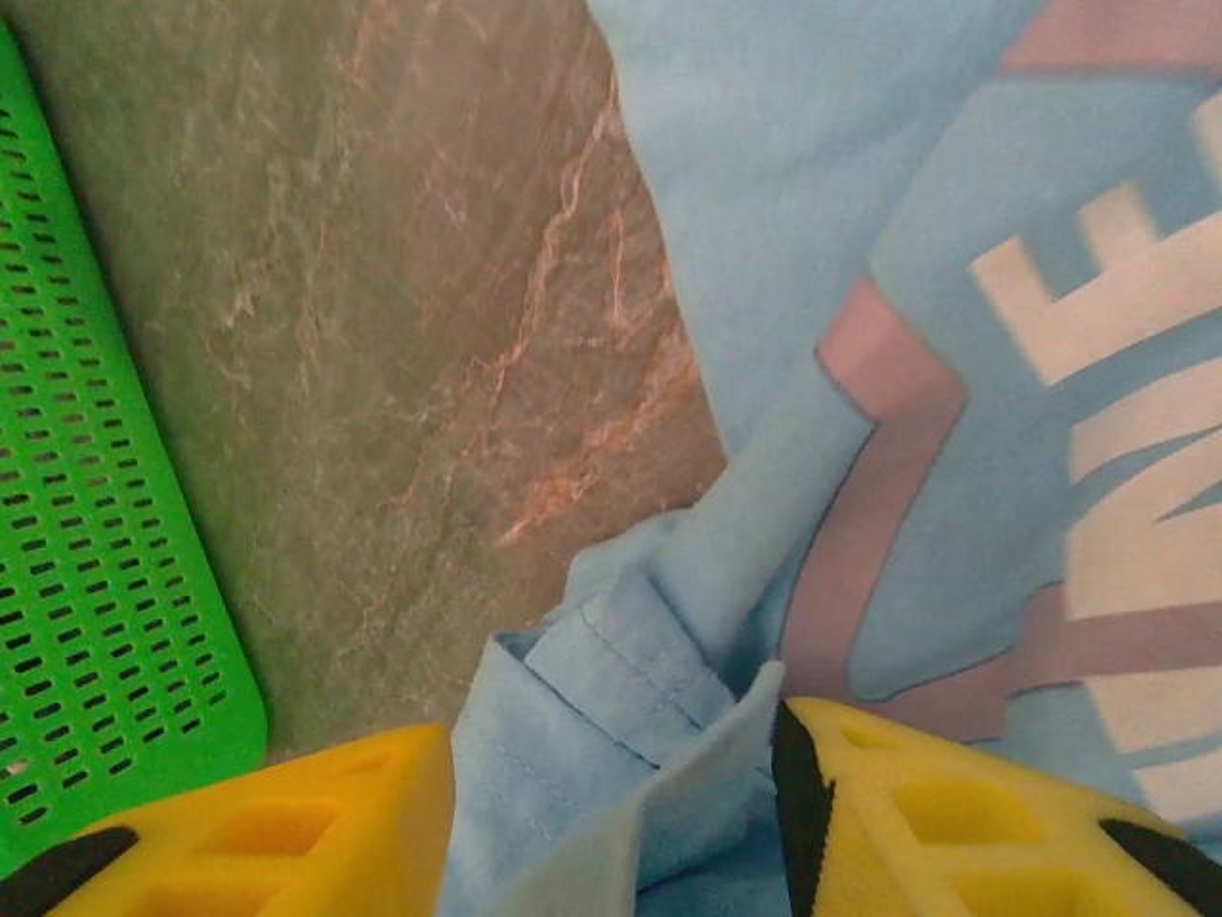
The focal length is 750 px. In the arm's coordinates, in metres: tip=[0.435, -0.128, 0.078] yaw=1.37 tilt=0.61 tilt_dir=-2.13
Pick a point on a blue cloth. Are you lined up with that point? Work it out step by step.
Blue cloth: pixel (825, 144)
Where the gripper would land, going straight down: (745, 615)
Gap right in the image ≈ 0.004 m
Gap up in the image ≈ 0.075 m
Image right, in the arm's axes = (cos(yaw), sin(yaw)) = (cos(1.37), sin(1.37)) = (0.199, 0.980)
Image up, in the arm's axes = (-sin(yaw), cos(yaw)) = (-0.980, 0.199)
Move = gap right * image right + gap up * image up = 0.004 * (0.199, 0.980) + 0.075 * (-0.980, 0.199) = (-0.073, 0.019) m
Goal = tip + move = (0.435, -0.128) + (-0.073, 0.019) = (0.362, -0.109) m
Distance to move = sqrt((-0.073)^2 + 0.019^2) = 0.075 m
Lined up (within 0.02 m)? 0.075 >= 0.02, so no
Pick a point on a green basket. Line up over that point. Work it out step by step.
Green basket: pixel (128, 696)
Where the gripper would land, going straight down: (745, 615)
Gap right in the image ≈ -0.209 m
Gap up in the image ≈ -0.076 m
Image right, in the arm's axes = (cos(yaw), sin(yaw)) = (cos(1.37), sin(1.37)) = (0.199, 0.980)
Image up, in the arm's axes = (-sin(yaw), cos(yaw)) = (-0.980, 0.199)
Move = gap right * image right + gap up * image up = -0.209 * (0.199, 0.980) + (-0.076) * (-0.980, 0.199) = (0.033, -0.220) m
Goal = tip + move = (0.435, -0.128) + (0.033, -0.220) = (0.468, -0.348) m
Distance to move = sqrt(0.033^2 + (-0.220)^2) = 0.222 m
Lined up to begin with (within 0.02 m)? 0.222 >= 0.02, so no
